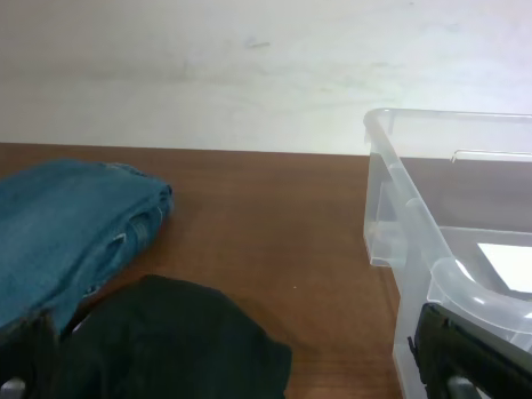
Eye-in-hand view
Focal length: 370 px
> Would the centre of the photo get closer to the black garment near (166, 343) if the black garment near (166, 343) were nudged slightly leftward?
no
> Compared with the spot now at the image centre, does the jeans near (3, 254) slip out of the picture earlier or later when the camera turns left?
later
